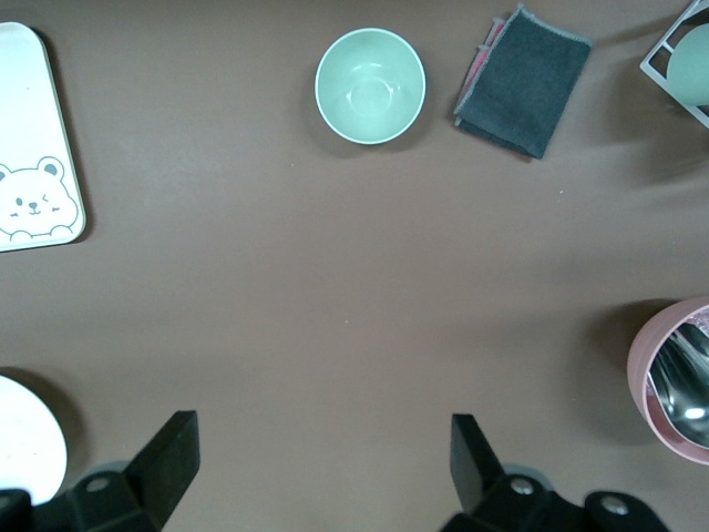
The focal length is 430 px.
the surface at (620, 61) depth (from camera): 49.6 cm
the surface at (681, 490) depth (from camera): 58.4 cm
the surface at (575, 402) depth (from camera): 57.0 cm
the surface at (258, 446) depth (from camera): 60.2 cm
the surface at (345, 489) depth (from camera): 60.7 cm
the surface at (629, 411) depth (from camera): 56.8 cm
